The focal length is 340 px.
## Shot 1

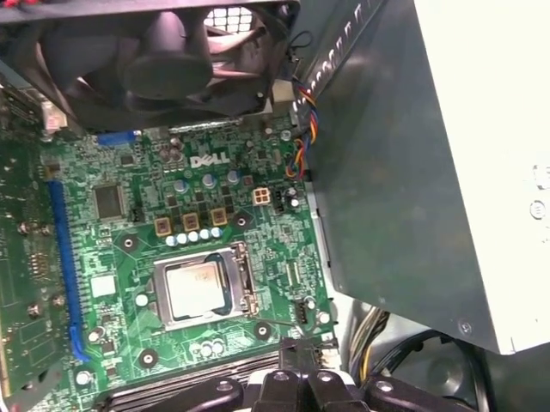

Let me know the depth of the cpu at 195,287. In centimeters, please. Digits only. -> 22.0
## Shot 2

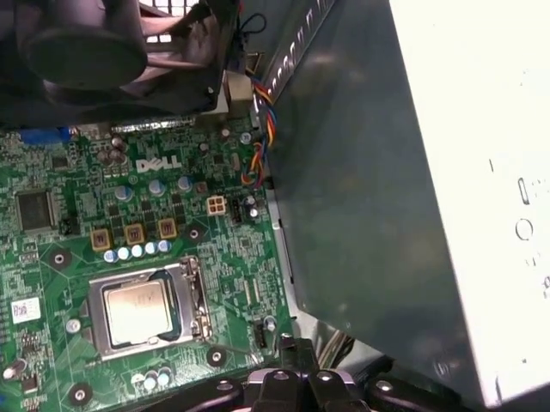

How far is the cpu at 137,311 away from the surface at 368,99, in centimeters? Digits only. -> 16.5
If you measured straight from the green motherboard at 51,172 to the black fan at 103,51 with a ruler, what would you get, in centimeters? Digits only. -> 11.9
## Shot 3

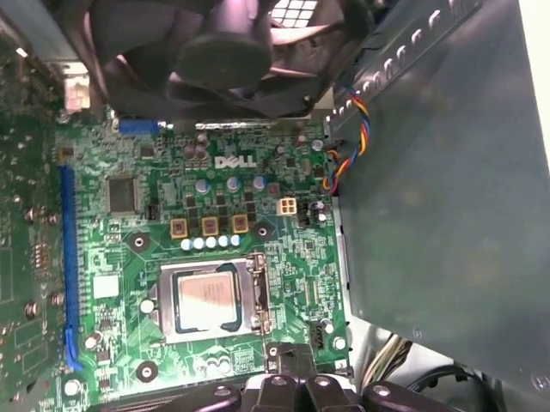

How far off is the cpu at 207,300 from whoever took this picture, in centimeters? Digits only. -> 20.3
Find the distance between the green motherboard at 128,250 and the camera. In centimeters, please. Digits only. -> 20.2
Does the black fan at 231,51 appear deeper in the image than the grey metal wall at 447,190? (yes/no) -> no
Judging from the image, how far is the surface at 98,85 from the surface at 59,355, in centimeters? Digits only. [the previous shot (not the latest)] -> 14.9
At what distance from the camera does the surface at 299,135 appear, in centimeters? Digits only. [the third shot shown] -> 23.1
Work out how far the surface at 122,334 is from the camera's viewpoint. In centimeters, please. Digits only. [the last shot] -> 19.5
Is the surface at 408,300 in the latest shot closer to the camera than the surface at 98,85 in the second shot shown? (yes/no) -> no
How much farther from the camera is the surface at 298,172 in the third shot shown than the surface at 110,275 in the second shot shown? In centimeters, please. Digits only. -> 3.6
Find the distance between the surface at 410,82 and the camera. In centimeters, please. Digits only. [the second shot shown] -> 9.1
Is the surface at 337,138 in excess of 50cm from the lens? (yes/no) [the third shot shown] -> no
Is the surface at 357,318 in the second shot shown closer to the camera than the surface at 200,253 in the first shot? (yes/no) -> yes
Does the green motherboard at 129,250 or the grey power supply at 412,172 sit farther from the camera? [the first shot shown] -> green motherboard
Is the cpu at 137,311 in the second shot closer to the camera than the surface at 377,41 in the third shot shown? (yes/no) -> no
